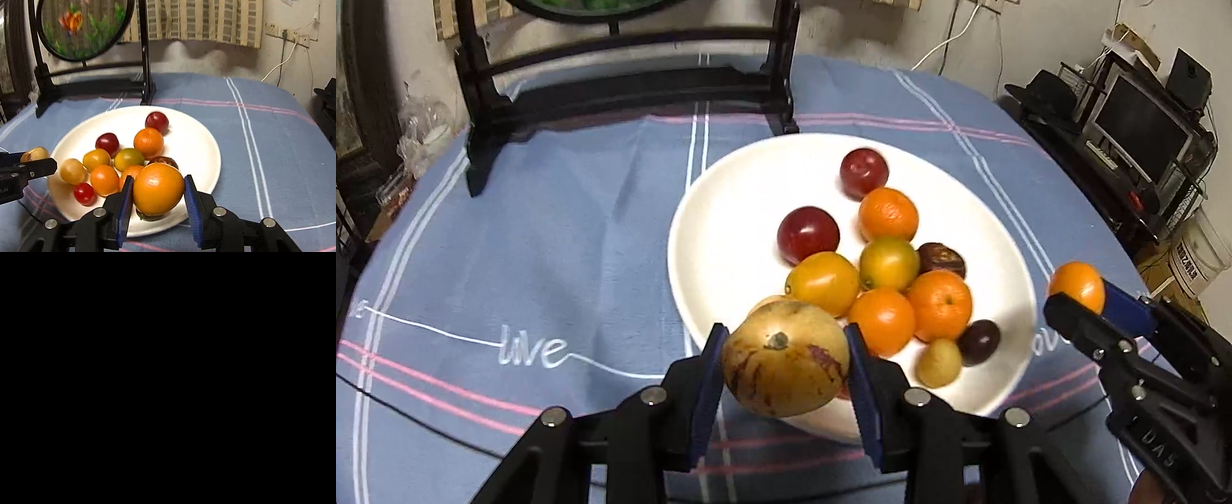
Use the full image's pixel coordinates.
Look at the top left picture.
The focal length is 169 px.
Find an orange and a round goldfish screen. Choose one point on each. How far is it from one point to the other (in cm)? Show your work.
Orange: at (158, 187), depth ≈ 10.5 cm
Round goldfish screen: at (85, 10), depth ≈ 29.4 cm
Difference across the image ≈ 38.4 cm
Depth difference = 29.4 - 10.5 = 18.9 cm
Straight-line distance = sqrt(difference across the image^2 + depth difference^2) = sqrt(38.4^2 + 18.9^2) = 42.8 cm
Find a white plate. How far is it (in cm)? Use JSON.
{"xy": [201, 139], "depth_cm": 26.1}
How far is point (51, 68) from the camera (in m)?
1.132
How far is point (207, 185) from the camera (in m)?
0.186
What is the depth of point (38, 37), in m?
0.340
